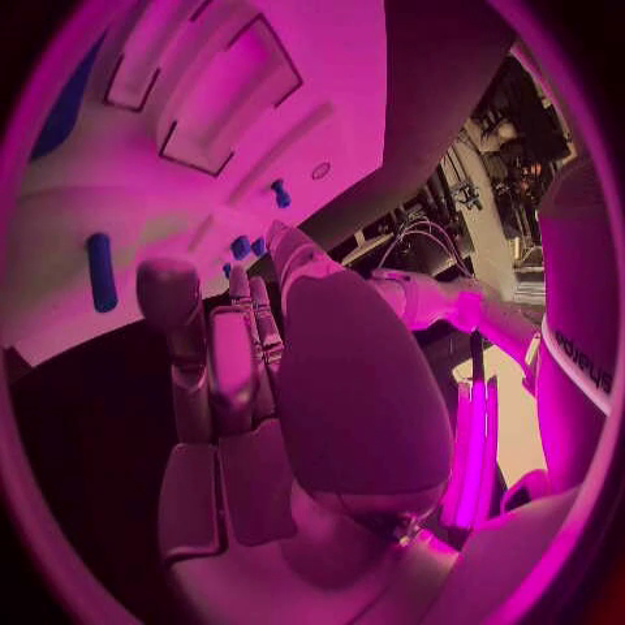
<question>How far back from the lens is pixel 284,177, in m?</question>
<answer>Close to 0.149 m.</answer>
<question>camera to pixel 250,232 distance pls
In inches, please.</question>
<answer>I'd estimate 8.2 in.</answer>
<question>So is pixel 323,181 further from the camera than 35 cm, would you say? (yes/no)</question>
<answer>no</answer>
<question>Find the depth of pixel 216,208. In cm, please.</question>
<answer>The camera is 13.6 cm from pixel 216,208.</answer>
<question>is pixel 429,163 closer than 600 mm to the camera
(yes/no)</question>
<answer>yes</answer>
